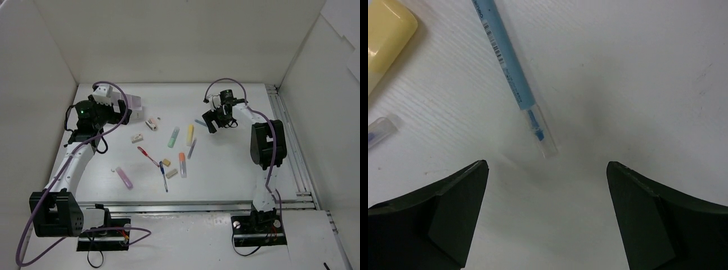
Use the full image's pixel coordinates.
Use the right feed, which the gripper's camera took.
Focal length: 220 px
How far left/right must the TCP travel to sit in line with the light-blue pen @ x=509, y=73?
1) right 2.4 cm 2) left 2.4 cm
2) left 2.4 cm

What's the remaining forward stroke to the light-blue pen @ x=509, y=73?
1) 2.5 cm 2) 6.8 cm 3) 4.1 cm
3) 4.1 cm

